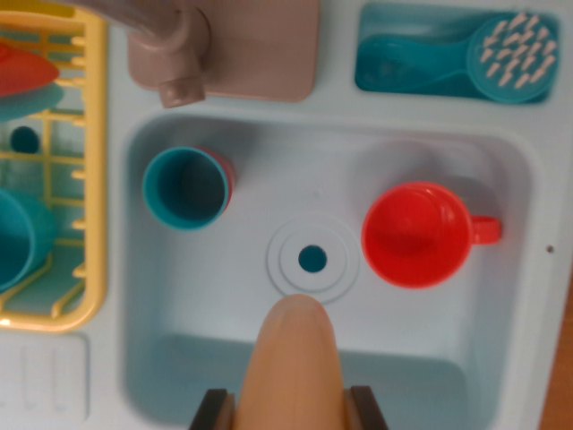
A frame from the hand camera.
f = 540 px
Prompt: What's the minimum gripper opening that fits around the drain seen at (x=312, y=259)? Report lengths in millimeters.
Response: 18 millimeters

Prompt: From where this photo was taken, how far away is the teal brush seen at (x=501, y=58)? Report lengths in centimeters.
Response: 25.0 centimeters

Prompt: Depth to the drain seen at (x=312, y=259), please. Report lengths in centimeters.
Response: 34.1 centimeters

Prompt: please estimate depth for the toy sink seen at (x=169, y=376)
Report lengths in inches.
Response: 13.1 inches

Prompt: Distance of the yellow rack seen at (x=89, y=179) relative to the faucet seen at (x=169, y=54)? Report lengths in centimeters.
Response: 8.8 centimeters

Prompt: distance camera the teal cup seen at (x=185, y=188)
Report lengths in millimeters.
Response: 321 millimeters

